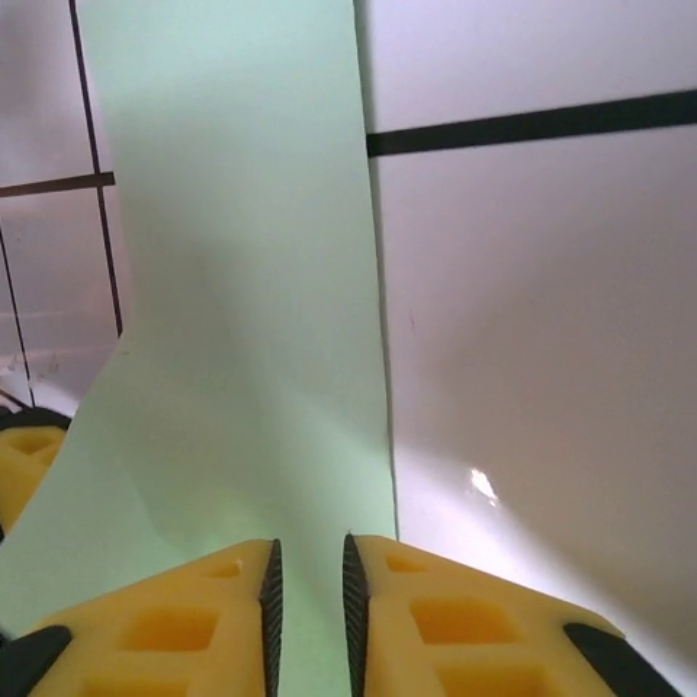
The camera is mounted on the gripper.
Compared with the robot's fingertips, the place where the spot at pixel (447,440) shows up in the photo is higher.
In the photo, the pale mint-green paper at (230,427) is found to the left of the gripper.
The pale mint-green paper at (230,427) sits 15.2 cm from the camera.
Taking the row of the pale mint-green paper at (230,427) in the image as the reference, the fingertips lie below it.
